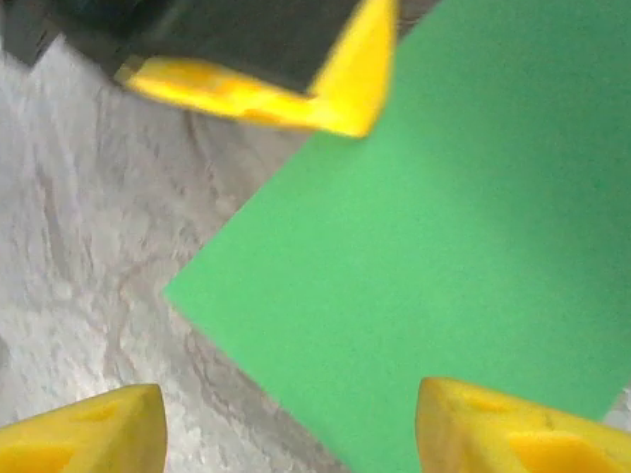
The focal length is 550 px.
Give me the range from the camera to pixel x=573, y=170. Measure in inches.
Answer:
5.9 in
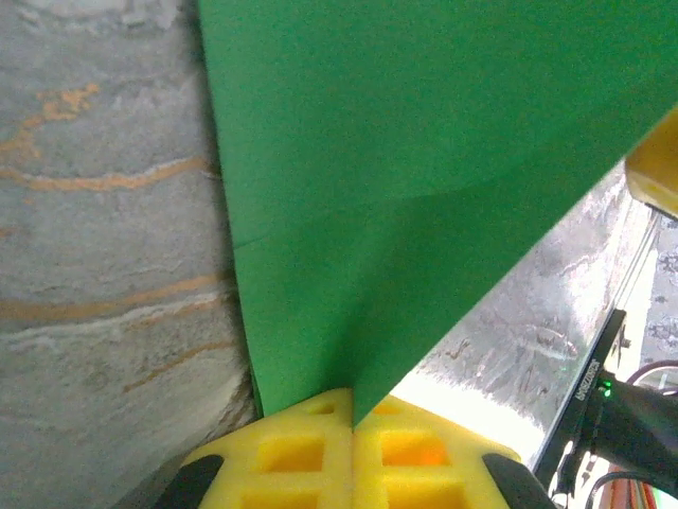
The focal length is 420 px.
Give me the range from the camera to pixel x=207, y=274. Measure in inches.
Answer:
2.6 in
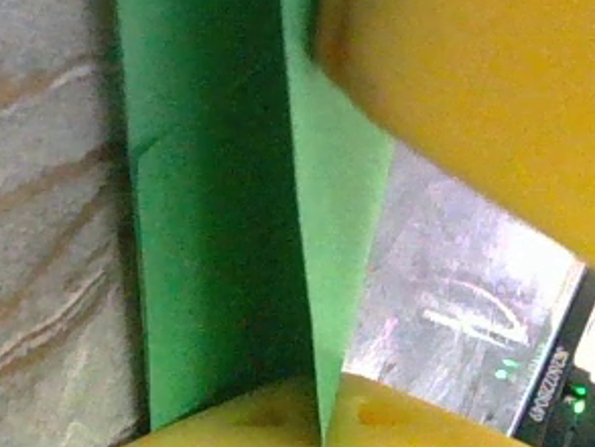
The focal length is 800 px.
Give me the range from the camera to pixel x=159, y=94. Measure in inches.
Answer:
2.5 in
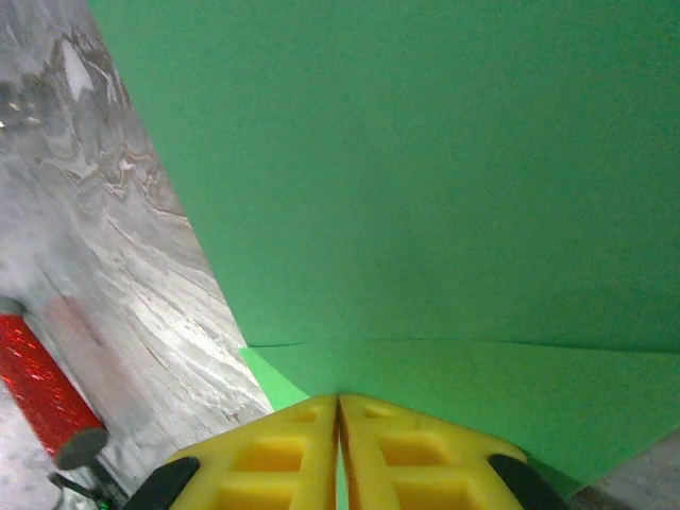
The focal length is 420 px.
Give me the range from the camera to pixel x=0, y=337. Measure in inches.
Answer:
15.1 in
